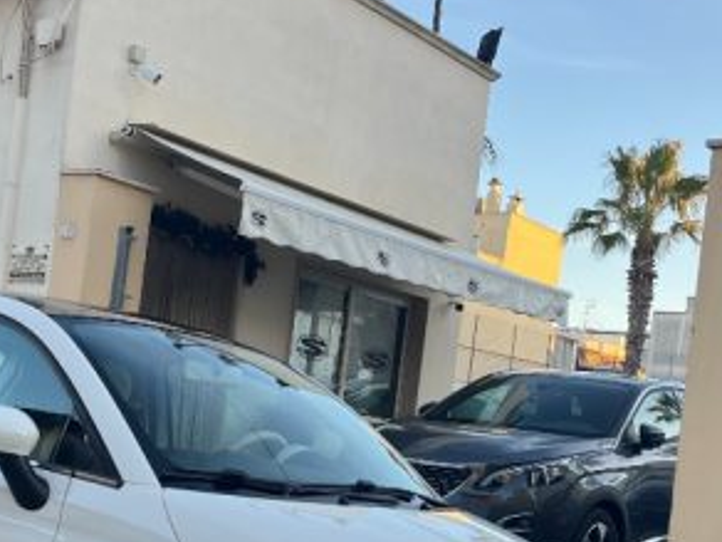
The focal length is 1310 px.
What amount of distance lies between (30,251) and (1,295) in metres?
5.84

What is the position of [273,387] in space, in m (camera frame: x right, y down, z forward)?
(-0.30, 0.40, 4.51)

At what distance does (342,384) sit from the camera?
12999mm

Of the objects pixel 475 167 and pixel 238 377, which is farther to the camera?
pixel 475 167

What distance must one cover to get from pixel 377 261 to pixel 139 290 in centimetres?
196

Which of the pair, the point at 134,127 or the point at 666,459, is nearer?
the point at 666,459

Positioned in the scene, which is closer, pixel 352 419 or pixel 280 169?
pixel 352 419

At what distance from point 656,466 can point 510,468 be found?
153 centimetres

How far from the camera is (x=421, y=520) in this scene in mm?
3756

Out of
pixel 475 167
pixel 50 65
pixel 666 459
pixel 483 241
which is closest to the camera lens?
pixel 666 459

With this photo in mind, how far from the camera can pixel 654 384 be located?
9025mm

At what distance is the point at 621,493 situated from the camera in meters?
8.07

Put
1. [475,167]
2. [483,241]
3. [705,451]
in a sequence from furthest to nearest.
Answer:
[483,241] → [475,167] → [705,451]

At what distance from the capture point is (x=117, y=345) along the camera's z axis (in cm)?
414

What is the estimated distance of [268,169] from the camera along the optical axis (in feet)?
38.8

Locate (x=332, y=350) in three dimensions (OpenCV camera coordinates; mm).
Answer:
(-280, 782, 12884)

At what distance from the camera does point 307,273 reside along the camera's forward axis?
12.5 meters

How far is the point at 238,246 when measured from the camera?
11.6m

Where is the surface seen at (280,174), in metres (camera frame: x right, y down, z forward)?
(-0.72, -0.86, 11.94)

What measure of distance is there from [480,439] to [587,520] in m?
0.80

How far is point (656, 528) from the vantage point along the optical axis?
8.63 m

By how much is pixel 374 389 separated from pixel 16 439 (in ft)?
32.7

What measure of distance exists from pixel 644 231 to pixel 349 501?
20.6 metres
